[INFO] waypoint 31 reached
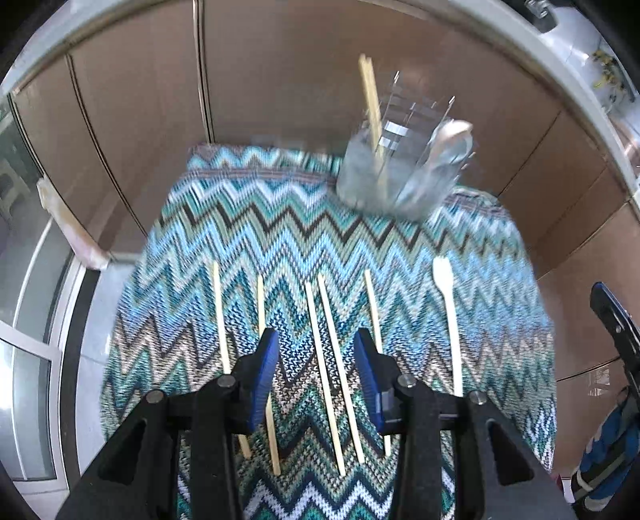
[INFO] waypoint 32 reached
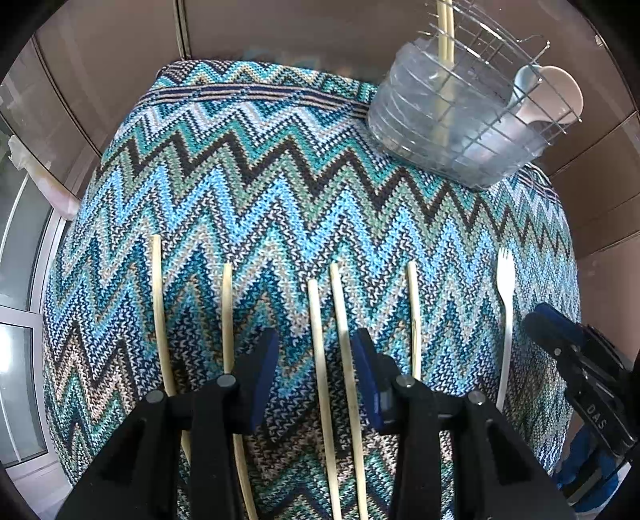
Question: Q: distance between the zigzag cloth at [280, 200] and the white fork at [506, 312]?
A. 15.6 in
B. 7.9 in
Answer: B

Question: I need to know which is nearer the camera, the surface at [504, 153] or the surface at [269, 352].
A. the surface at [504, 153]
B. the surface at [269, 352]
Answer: B

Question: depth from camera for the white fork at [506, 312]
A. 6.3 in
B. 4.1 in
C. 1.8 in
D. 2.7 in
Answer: A

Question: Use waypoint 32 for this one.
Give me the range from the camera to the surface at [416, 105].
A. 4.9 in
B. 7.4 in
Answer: A

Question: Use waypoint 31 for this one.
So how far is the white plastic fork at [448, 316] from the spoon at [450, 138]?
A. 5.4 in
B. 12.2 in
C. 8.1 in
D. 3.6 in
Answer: C

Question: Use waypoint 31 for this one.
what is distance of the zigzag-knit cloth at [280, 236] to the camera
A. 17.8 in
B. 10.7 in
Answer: B

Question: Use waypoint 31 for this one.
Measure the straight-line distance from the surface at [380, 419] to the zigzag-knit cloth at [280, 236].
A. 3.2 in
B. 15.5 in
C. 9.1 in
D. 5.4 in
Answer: C

